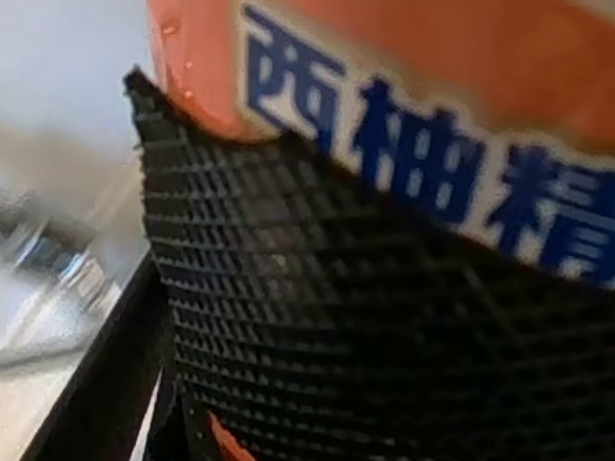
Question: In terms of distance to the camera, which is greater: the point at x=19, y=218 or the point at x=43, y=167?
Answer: the point at x=43, y=167

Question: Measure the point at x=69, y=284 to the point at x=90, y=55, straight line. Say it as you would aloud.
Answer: twelve centimetres

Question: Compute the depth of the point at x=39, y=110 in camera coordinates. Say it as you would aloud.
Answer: forty-nine centimetres

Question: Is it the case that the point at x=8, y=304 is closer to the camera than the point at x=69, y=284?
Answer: no

